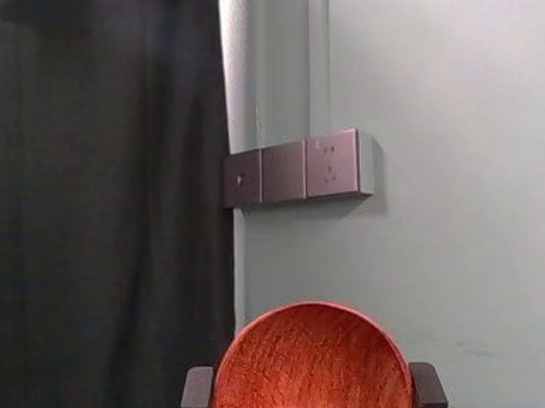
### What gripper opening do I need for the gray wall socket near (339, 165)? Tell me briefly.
The width across the gray wall socket near (339, 165) works out to 84 millimetres.

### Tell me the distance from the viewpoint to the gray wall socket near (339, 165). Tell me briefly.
In this image, the depth of the gray wall socket near (339, 165) is roughly 757 millimetres.

